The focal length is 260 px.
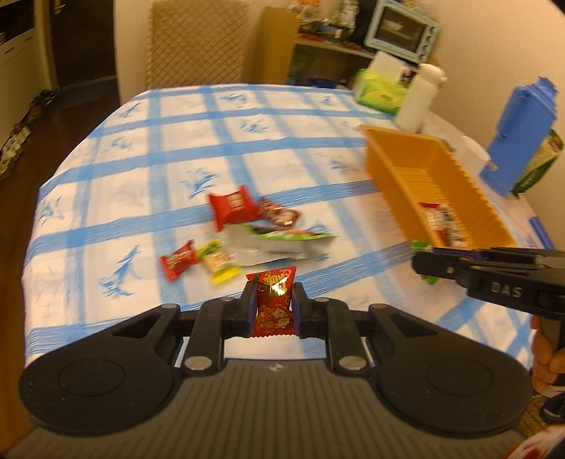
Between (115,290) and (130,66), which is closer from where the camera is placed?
(115,290)

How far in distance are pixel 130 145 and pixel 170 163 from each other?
3.56 inches

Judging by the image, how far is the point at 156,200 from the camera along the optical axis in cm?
30.6

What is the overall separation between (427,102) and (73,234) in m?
0.730

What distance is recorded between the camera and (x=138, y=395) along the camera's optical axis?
0.043 metres

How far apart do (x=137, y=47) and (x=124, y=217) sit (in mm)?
1177

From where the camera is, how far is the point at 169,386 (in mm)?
48

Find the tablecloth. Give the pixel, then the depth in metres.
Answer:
(176, 141), 0.386 metres

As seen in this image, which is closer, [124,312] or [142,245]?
[124,312]

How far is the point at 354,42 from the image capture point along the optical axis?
3.516 ft

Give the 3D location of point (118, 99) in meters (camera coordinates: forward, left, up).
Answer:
(1.861, 1.409, 1.109)

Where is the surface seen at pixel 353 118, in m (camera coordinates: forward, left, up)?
(0.553, -0.177, 0.241)

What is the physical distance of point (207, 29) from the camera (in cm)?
86.2

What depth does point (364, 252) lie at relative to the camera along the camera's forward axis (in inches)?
12.29

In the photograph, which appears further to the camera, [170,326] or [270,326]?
[270,326]

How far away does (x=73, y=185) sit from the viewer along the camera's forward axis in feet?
0.962

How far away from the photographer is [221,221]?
277 millimetres

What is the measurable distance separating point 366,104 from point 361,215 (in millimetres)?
421
